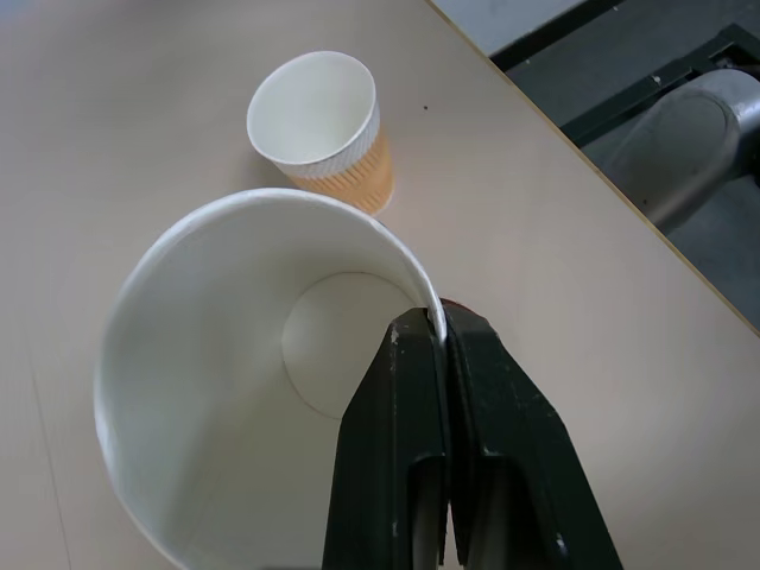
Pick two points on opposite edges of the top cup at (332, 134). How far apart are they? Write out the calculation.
True span ≈ 6.5 cm
Opposite edges: (258, 151), (380, 124)
Span in pixels = √((380 − 258)² + (151 − 124)²) = 125 px
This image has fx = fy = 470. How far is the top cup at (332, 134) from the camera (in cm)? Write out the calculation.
Depth = focal length × true span / span in pixels = 470 × 6.5 / 125 = 24.4 cm
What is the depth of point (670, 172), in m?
0.387
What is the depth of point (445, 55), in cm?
32.8
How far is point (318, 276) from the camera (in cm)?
15.3
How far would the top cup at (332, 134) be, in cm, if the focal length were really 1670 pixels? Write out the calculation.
Depth = focal length × true span / span in pixels = 1670 × 6.5 / 125 = 86.8 cm
